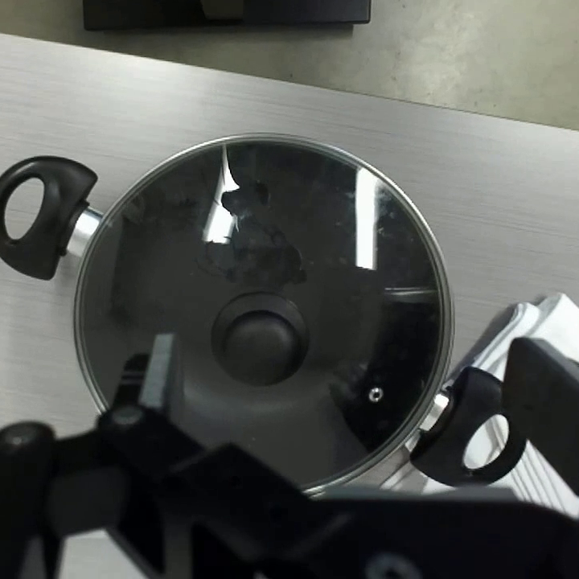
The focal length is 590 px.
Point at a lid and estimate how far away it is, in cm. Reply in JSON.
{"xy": [264, 254], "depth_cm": 38.3}
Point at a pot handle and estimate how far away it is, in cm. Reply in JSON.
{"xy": [31, 252], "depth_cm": 38.4}
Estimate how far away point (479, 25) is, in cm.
128.7
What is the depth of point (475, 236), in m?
0.470
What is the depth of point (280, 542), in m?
0.080
